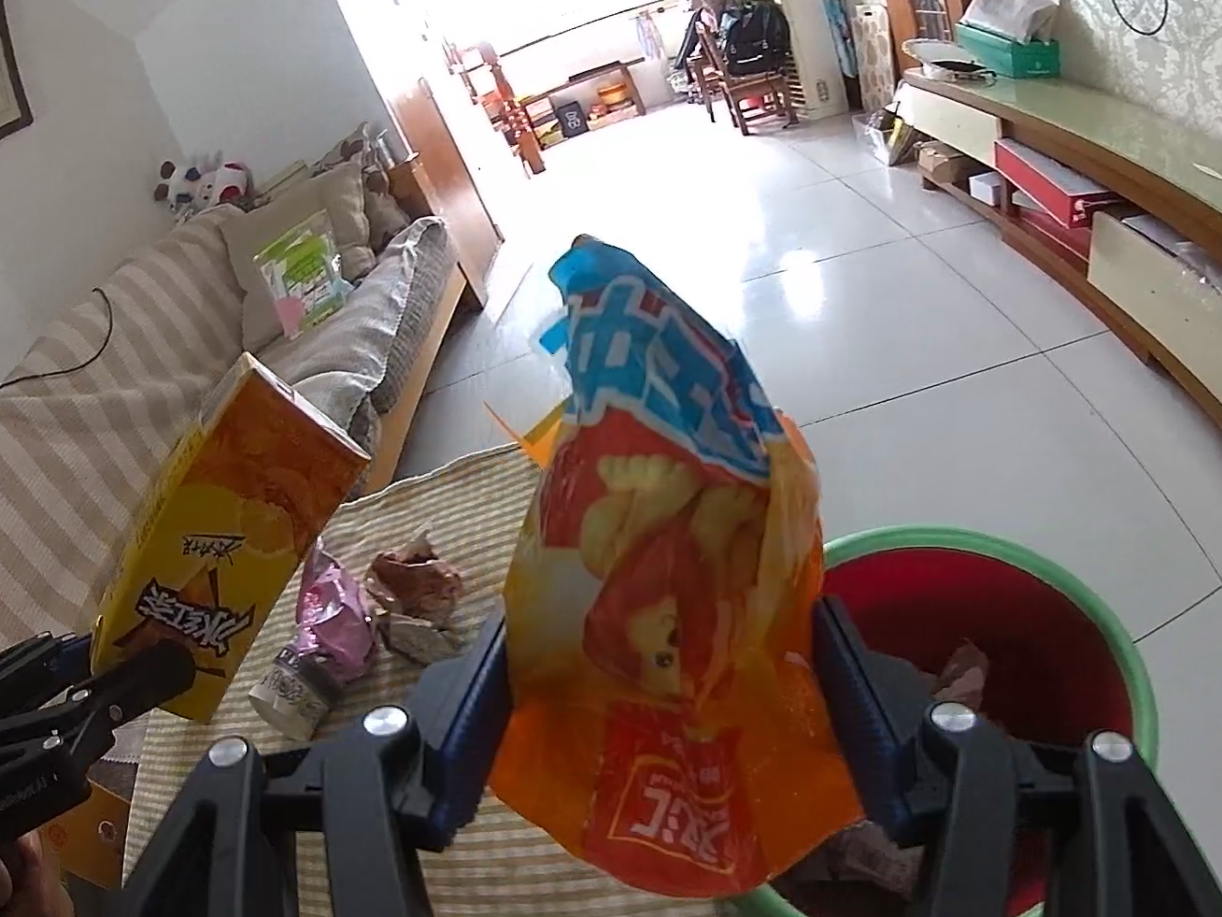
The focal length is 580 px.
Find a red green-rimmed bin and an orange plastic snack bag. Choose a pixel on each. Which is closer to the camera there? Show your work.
Red green-rimmed bin: pixel (919, 590), depth: about 33.2 cm
Orange plastic snack bag: pixel (671, 741), depth: about 9.6 cm
Compare the depths: 9.6 < 33.2
Closer to the camera: orange plastic snack bag
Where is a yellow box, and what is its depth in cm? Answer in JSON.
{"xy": [250, 484], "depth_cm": 14.9}
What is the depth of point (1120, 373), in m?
0.86
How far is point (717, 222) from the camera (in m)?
1.81
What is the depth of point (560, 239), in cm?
215.4
